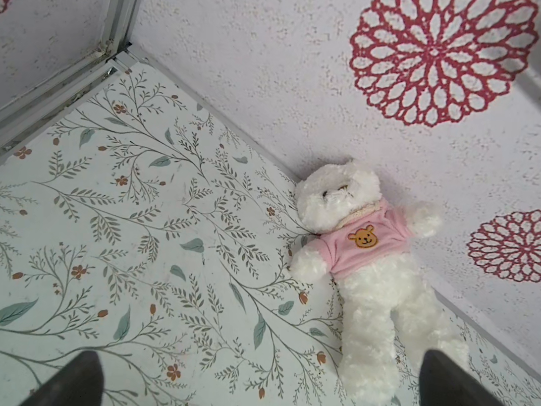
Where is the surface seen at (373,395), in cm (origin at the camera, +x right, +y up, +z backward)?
(11.5, -20.1, -39.0)

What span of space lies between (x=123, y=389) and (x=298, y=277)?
0.789 ft

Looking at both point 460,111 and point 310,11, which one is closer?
point 310,11

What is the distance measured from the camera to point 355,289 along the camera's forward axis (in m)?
0.473

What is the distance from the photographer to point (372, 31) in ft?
1.372

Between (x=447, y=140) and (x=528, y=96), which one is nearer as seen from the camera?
(x=528, y=96)

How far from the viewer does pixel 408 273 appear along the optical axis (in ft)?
1.554

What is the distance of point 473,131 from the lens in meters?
0.464

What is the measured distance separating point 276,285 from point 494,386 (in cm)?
45.4

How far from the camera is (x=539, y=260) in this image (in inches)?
22.43

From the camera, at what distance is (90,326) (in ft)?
1.073

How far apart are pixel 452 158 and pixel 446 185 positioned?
1.93 inches

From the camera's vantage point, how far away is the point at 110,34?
50.9 cm

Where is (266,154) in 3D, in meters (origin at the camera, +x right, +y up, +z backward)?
(-0.009, 0.080, -0.569)

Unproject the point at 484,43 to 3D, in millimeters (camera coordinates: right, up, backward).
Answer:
(256, 180, -389)

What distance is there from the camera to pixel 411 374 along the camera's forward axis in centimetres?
52.0

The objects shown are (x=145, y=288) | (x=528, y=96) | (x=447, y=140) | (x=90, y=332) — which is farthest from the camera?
(x=447, y=140)

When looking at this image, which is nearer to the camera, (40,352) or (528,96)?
(40,352)

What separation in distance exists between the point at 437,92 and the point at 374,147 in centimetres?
11.9

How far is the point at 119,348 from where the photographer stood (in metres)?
0.332

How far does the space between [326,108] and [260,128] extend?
0.124 metres

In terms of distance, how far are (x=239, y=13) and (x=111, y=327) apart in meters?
0.402

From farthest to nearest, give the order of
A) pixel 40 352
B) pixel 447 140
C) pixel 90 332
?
1. pixel 447 140
2. pixel 90 332
3. pixel 40 352
